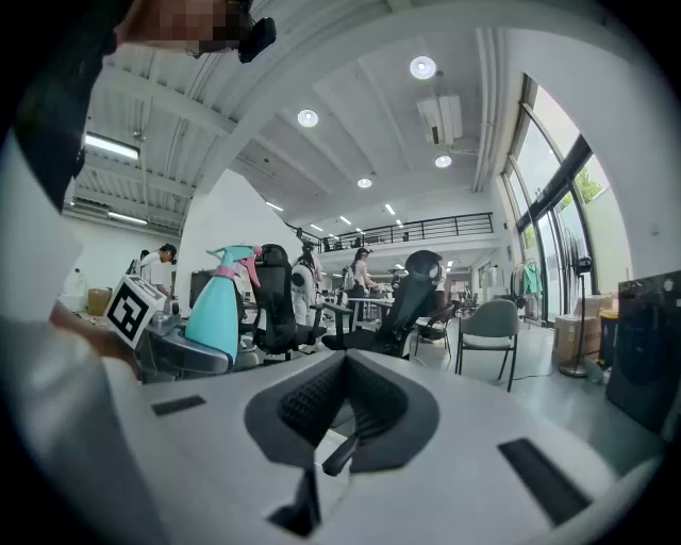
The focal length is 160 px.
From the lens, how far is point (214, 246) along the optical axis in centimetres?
250.0

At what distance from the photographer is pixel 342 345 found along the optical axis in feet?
3.598

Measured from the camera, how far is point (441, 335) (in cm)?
253.3

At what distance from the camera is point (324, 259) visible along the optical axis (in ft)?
23.093

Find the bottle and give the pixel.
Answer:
[216, 314]
